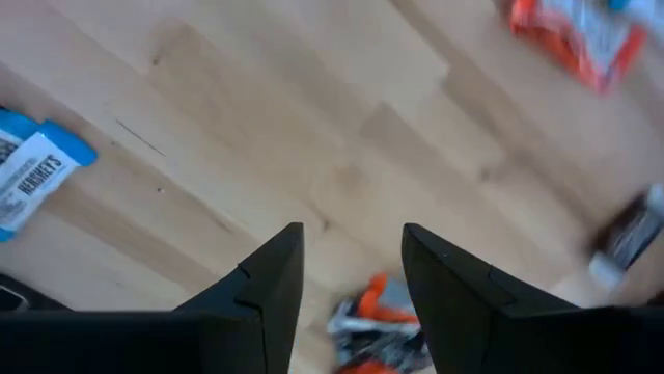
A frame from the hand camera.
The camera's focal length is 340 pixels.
> The red candy near (372, 313) is on the left or the right of the end effector?
right
> Camera-to-red candy near (372, 313) range, in inches? Number only.
10.1
